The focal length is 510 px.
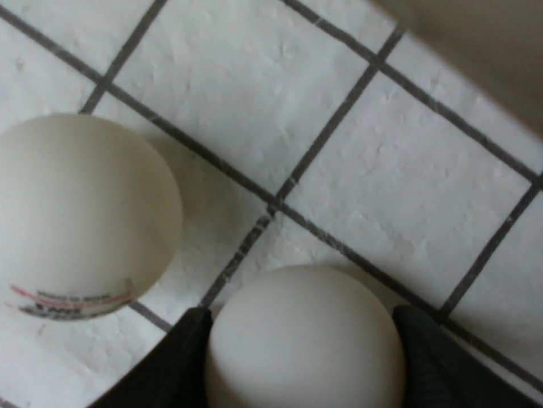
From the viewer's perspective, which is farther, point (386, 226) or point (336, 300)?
point (386, 226)

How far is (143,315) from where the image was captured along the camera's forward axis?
0.407ft

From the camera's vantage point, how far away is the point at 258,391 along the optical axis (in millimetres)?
92

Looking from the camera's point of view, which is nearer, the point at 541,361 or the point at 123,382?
the point at 123,382

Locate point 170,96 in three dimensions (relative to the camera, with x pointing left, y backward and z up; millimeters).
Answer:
(23, -121, 25)

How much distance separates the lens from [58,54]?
0.120 m

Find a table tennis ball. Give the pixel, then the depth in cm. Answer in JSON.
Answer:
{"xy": [303, 356], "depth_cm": 9.2}

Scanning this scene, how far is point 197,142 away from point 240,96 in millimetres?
15

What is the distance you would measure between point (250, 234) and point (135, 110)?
0.039 meters

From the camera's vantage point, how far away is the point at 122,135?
4.00 inches

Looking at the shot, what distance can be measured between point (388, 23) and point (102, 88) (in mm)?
68

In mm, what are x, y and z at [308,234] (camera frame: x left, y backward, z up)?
(-9, -123, -7)

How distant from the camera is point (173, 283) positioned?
0.124 metres

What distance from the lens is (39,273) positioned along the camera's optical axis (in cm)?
8.8

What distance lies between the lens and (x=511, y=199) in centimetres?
12.2

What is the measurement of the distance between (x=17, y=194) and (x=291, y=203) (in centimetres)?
5.8

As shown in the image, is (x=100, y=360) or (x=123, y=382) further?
(x=100, y=360)

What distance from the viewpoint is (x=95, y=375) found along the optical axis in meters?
0.125
